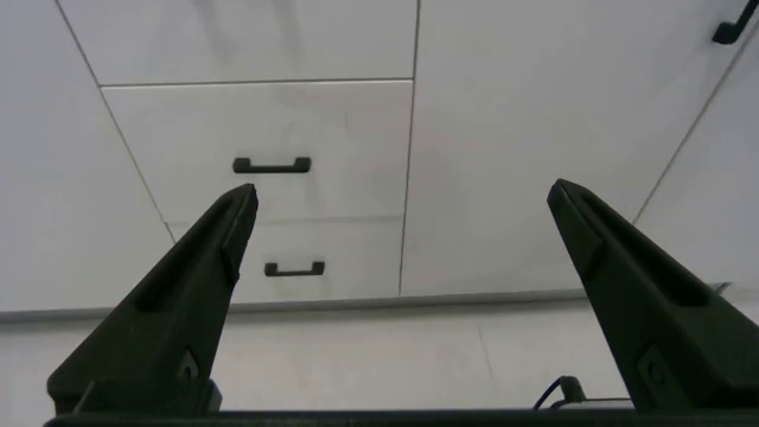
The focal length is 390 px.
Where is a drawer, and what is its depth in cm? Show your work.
Pixel: (193, 126)
Opposite edges: (134, 156), (406, 147)
Size in pixels = √((406 − 134)² + (156 − 147)²) = 272 px
Actual size ≈ 36.3 cm
Distance = focal length × actual size ÷ size in pixels = 390 × 36.3 ÷ 272 = 52.0 cm
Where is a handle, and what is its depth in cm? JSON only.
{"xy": [728, 31], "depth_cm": 43.6}
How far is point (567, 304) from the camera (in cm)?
83.9
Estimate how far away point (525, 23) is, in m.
0.430
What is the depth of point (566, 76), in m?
0.471
